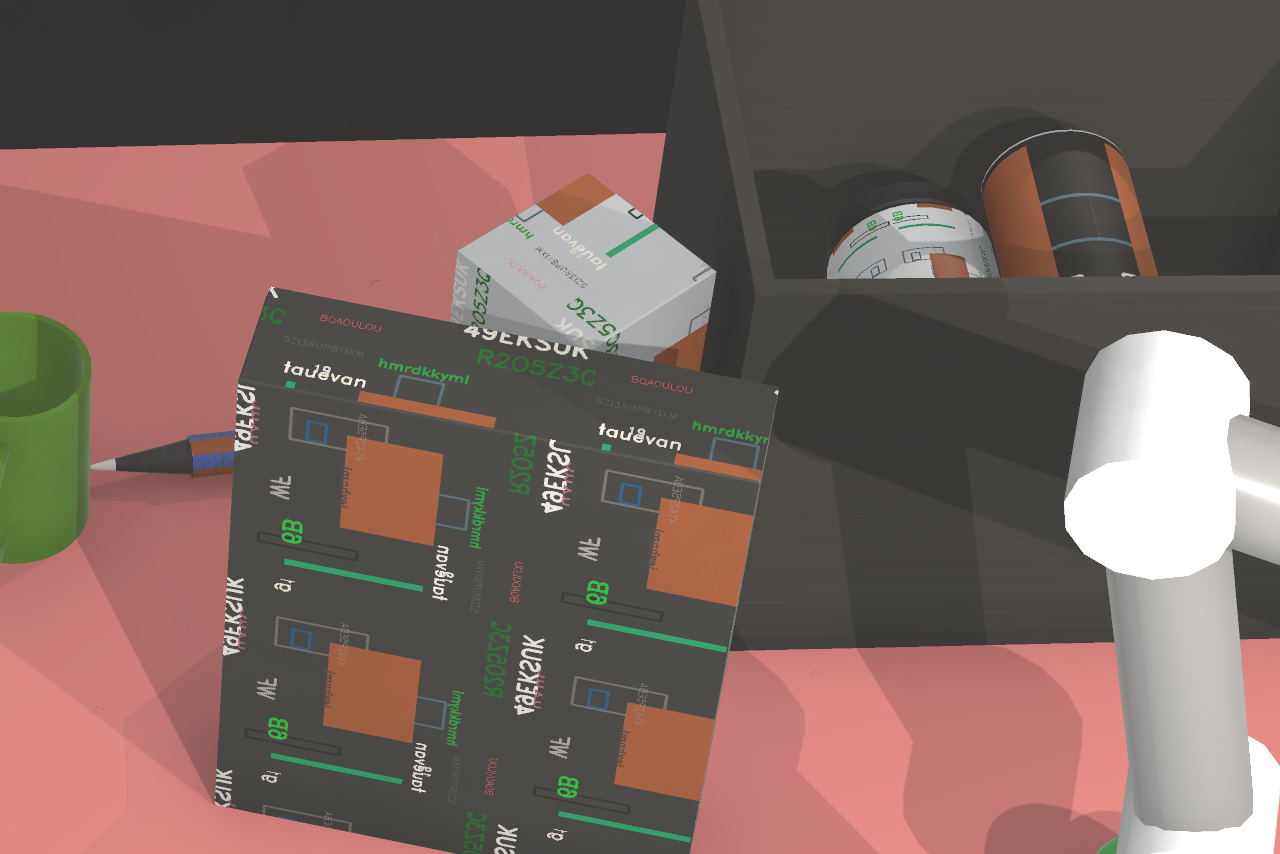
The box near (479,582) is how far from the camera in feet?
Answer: 5.3
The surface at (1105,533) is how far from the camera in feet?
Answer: 4.6
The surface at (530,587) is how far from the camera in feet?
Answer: 5.3
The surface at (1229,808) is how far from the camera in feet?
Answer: 4.9
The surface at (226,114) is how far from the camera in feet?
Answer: 9.7
